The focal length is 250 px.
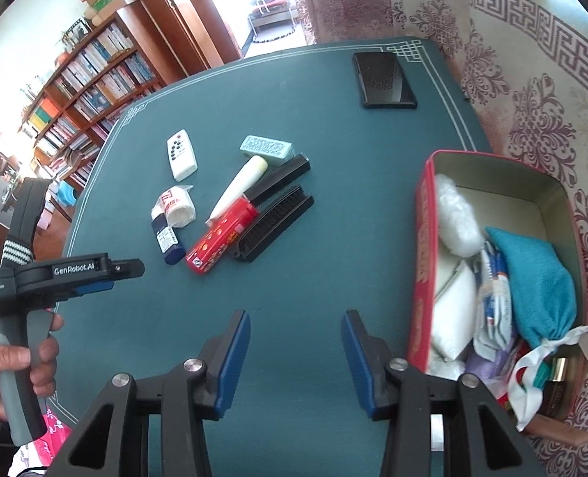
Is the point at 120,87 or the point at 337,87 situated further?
the point at 120,87

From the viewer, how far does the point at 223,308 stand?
251 millimetres

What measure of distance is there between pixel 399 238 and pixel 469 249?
7.3cm

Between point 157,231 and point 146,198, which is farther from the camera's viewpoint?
point 146,198

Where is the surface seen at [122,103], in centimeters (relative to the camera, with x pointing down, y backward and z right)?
(-84.2, -113.6, -103.5)

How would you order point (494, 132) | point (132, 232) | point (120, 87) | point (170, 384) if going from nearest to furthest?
point (170, 384), point (494, 132), point (132, 232), point (120, 87)

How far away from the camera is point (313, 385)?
0.201m

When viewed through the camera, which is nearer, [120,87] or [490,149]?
[490,149]

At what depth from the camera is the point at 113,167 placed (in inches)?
17.05

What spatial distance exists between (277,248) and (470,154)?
0.211 m

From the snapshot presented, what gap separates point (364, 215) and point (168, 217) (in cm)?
22.1

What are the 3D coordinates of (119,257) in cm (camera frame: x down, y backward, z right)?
(2.6, -32.4, -26.5)

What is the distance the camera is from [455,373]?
5.64 inches

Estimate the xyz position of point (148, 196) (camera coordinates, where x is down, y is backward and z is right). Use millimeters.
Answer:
(-68, -353, -228)

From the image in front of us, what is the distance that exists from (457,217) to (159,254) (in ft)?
1.105

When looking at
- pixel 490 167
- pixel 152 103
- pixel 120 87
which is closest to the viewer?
pixel 490 167

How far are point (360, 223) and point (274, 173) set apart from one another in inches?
4.27

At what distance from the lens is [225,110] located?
0.381m

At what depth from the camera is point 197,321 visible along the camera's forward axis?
0.826ft

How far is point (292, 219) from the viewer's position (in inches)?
10.28

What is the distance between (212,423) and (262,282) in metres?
0.162

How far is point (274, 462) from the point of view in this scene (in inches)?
6.83

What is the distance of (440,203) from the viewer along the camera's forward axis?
0.633ft
